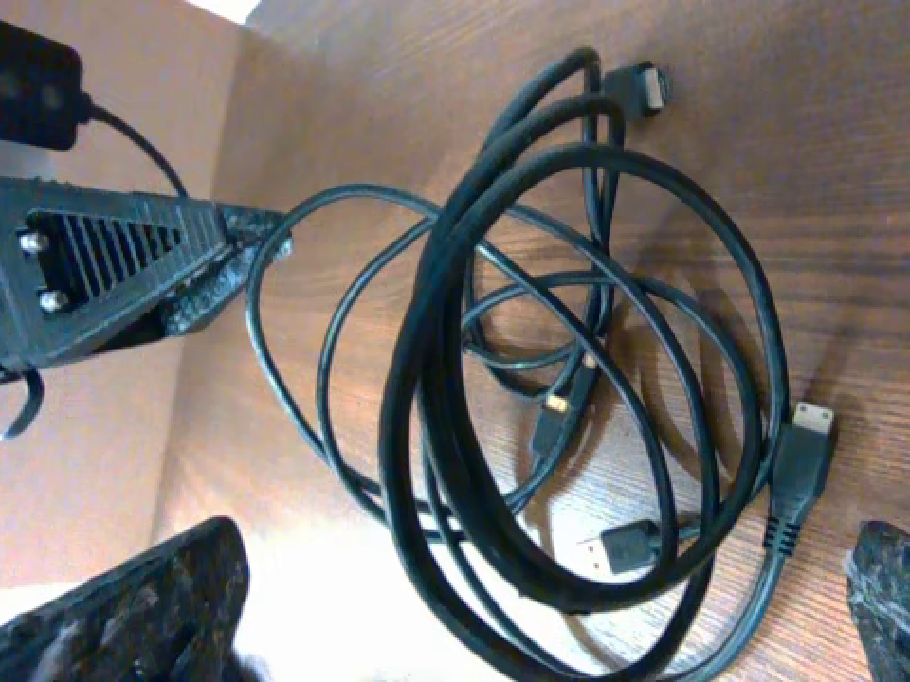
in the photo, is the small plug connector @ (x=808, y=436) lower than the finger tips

no

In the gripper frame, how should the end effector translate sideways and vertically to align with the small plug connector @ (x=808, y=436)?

right: 7.5 centimetres, down: 2.9 centimetres

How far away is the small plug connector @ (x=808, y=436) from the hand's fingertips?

11.3 centimetres

